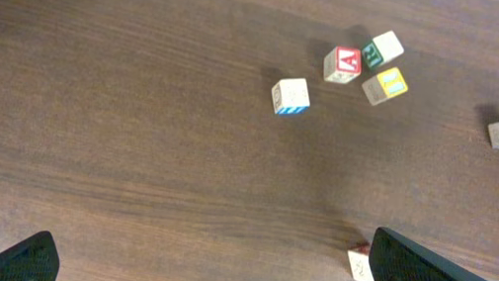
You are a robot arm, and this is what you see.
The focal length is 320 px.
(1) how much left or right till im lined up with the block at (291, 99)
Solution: 7.9cm right
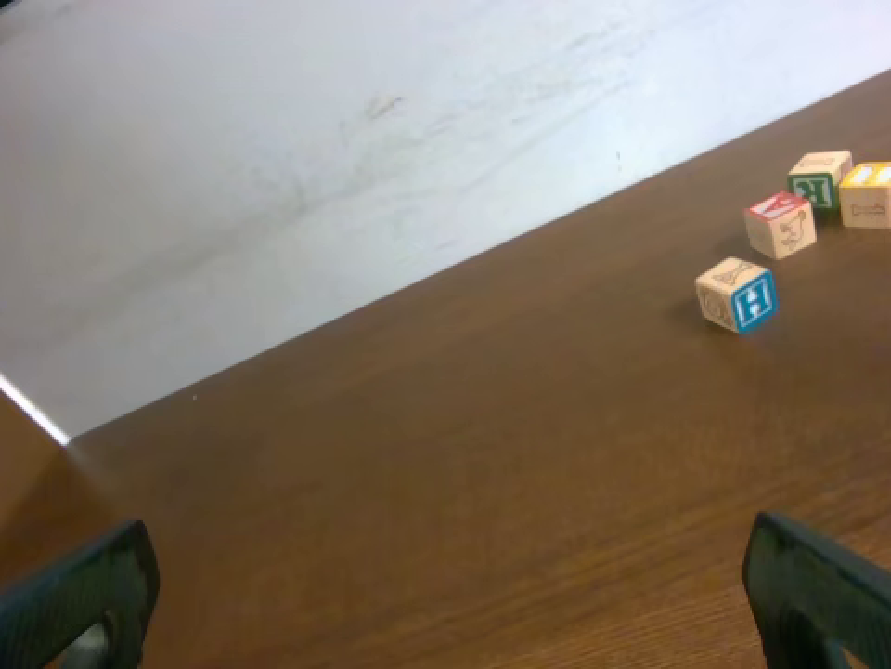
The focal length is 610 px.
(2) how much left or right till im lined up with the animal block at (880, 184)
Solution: 26.0cm right
